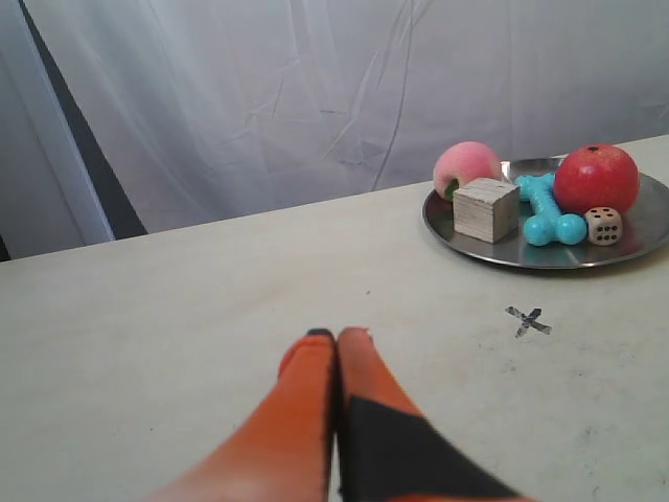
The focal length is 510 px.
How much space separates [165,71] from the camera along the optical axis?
0.758 metres

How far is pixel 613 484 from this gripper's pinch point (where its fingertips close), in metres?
0.267

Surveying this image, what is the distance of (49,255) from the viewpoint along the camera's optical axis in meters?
0.689

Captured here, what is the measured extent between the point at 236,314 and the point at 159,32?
0.448m

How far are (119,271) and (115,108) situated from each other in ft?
0.996

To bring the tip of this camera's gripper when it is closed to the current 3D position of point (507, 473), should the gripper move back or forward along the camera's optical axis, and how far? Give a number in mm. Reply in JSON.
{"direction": "forward", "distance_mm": 196}

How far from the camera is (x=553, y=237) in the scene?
51.8cm

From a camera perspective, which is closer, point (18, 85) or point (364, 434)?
point (364, 434)

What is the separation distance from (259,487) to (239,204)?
821mm

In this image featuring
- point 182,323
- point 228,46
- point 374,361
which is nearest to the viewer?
point 374,361

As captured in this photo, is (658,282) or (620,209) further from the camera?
(620,209)

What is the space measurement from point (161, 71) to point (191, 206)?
0.740 feet

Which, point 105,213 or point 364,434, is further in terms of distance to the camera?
point 105,213

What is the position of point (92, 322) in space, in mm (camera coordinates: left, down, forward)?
(246, 97, 531)

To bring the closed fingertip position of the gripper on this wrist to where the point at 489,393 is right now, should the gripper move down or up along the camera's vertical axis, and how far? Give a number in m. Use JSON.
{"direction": "down", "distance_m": 0.087}

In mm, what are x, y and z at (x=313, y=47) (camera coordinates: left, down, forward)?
(29, -262, 751)

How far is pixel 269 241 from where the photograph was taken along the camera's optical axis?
0.631m

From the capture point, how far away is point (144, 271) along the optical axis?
0.612 m

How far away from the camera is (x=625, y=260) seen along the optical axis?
48.5 cm

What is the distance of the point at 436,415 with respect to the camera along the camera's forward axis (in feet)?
1.185

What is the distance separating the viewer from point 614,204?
0.522 metres

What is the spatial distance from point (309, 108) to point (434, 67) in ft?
0.649

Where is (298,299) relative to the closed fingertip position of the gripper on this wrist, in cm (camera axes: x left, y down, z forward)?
(3.6, 4.0, 39.2)

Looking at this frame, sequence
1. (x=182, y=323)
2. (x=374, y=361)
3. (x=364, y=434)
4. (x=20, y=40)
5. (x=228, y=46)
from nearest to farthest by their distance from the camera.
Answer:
1. (x=364, y=434)
2. (x=374, y=361)
3. (x=182, y=323)
4. (x=228, y=46)
5. (x=20, y=40)

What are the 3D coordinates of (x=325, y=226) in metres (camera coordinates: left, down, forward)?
(0.009, -0.002, 0.644)

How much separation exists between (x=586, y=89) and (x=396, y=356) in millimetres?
623

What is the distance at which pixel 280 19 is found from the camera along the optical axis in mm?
729
